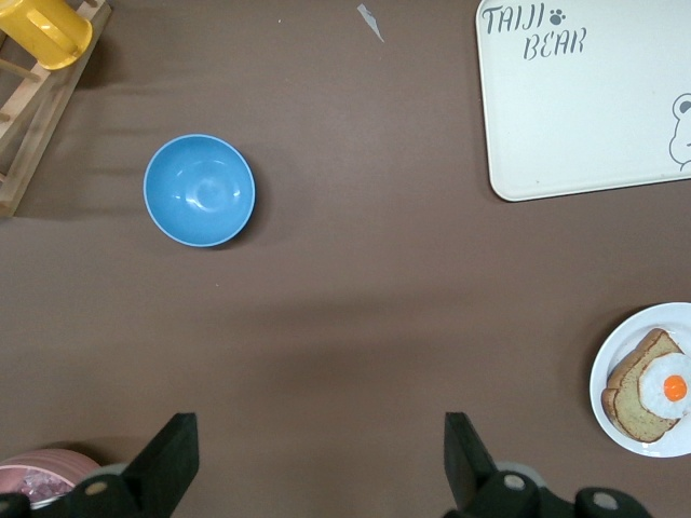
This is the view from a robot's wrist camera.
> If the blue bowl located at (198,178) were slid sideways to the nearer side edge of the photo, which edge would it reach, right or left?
Left
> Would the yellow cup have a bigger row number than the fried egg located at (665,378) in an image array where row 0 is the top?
No
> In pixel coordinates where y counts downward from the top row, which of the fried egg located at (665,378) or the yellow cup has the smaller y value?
The yellow cup
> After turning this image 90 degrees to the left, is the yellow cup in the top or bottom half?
Bottom
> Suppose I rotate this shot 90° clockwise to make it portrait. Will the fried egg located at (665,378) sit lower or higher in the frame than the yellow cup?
Lower
